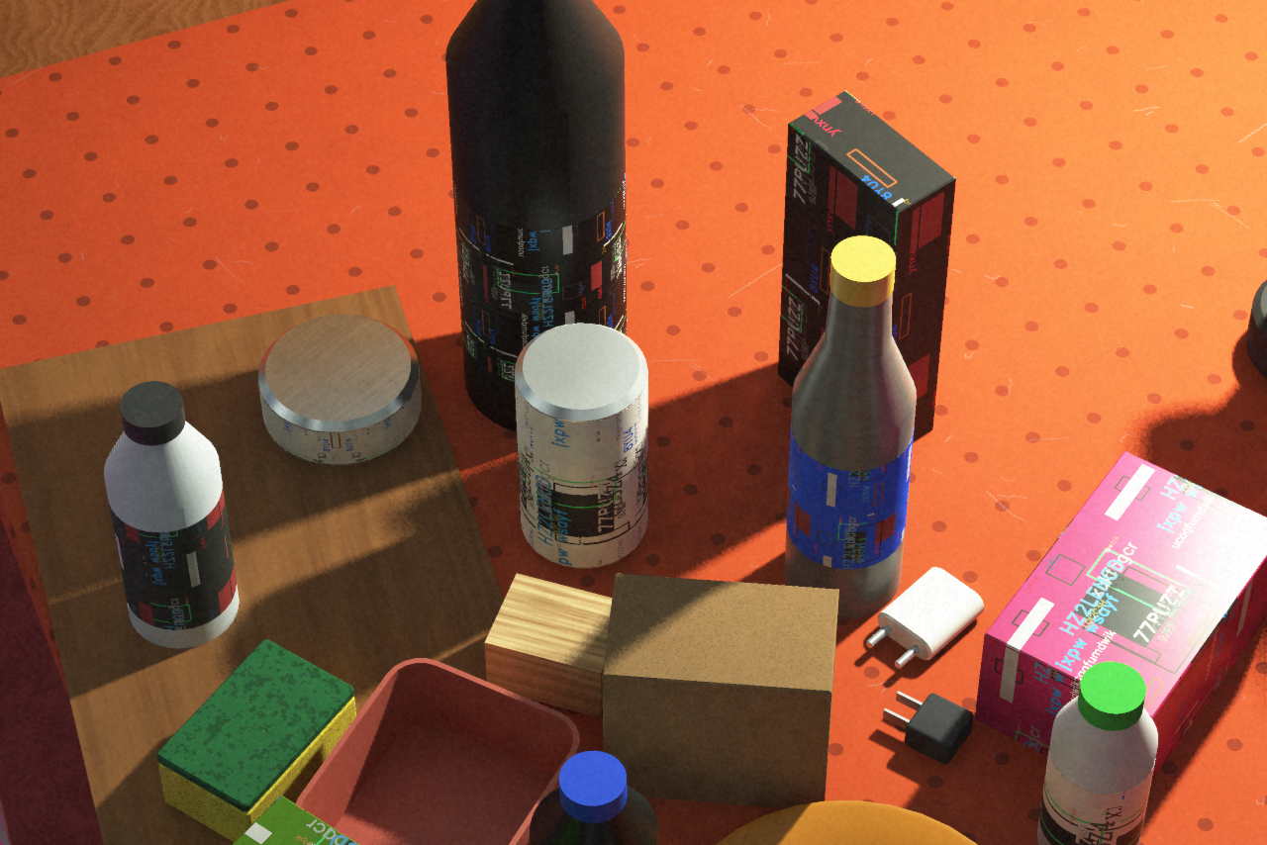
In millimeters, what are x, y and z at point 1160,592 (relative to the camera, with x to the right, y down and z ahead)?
(256, 83, 1662)

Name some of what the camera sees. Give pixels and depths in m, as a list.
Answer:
- bottle (851, 440): 1.637 m
- sponge (254, 740): 1.638 m

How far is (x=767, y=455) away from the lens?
1.81m

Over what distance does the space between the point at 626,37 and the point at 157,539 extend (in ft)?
1.71

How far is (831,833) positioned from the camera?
1.63m

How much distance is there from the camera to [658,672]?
1597mm

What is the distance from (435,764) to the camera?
5.489 feet

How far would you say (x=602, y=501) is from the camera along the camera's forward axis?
171.9cm

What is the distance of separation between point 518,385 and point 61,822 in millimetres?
979

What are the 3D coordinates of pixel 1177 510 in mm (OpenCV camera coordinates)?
(270, 43, 1697)

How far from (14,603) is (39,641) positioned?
49 millimetres

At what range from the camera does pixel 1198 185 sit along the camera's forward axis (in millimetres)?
1948

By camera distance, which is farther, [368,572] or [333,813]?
[368,572]

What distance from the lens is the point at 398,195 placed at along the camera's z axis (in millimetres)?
1945

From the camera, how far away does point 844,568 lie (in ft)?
5.61

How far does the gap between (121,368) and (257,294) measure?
91mm

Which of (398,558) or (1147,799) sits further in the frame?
(398,558)
